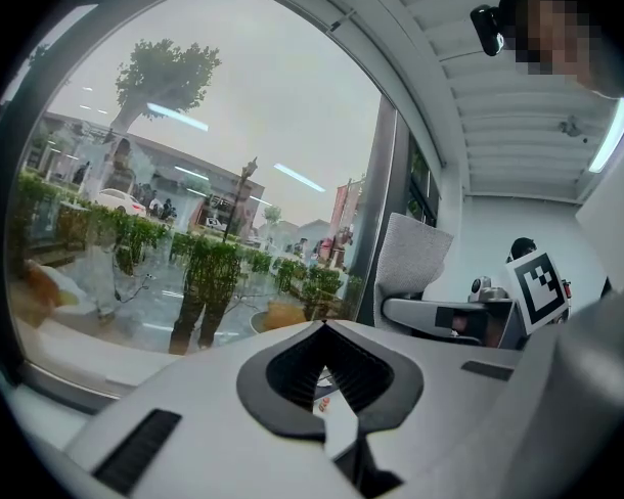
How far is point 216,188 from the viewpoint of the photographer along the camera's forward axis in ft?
1.495

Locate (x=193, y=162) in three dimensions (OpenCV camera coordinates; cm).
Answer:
(-39.4, -28.6, 40.0)

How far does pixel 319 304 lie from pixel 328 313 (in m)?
0.084

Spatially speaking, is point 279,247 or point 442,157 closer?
point 279,247

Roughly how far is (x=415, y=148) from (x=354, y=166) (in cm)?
62.9

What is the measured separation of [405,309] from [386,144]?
1.144 metres

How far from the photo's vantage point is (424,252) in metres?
0.149

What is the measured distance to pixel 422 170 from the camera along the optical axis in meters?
0.989

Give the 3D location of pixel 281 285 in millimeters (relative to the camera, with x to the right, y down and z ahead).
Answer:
(-123, 147, 612)

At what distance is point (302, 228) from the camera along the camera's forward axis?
0.645 metres

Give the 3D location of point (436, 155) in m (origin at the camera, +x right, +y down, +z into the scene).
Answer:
(1.262, -0.961, 1.151)

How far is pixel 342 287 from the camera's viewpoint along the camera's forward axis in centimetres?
77.4

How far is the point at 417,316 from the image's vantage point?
124 millimetres

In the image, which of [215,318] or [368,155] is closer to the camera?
[215,318]

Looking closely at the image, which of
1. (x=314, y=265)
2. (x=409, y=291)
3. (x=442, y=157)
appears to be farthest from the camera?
(x=442, y=157)

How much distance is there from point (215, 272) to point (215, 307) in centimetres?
12.6

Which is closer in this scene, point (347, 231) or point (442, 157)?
point (347, 231)

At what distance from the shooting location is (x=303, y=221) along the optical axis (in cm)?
64.3

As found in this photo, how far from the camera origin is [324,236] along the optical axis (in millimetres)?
702

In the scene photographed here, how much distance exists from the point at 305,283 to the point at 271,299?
15.9 centimetres

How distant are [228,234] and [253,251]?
0.104m

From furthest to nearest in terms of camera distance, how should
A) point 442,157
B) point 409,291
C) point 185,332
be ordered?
point 442,157, point 185,332, point 409,291

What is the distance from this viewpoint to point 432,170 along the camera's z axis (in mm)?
1031
